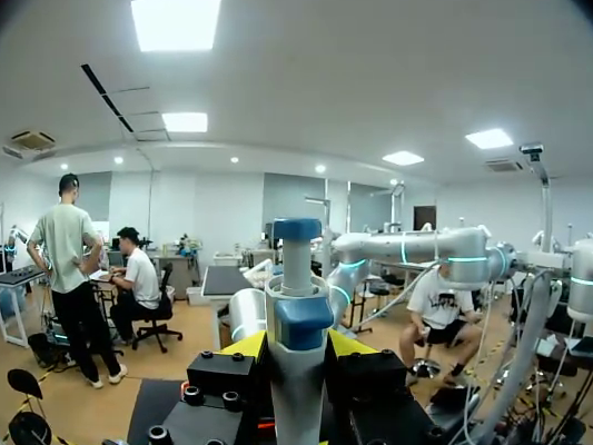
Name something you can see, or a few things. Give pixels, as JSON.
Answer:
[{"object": "white-and-blue pipette", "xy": [295, 344]}]

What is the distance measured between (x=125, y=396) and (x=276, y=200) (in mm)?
5050

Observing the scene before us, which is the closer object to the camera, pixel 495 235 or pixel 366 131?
pixel 366 131

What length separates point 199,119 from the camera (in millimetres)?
2603

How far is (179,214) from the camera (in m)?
4.643

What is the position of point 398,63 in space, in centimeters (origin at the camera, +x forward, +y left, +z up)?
(150.1, -83.8, 133.7)

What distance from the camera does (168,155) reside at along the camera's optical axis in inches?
145.69

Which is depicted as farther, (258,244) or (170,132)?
(258,244)

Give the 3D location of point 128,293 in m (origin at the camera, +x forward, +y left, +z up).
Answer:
(1.854, 1.690, -0.670)

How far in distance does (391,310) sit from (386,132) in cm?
276.8

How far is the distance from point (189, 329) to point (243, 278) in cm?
112.8

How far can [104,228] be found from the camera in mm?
4013

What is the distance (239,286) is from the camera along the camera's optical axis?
1919mm

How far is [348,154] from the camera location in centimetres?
419.8

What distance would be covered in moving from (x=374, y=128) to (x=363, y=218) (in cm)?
377.6

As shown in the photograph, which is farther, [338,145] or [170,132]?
[338,145]

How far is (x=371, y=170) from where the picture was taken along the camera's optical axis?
4.994 metres

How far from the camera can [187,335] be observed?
229.5 cm
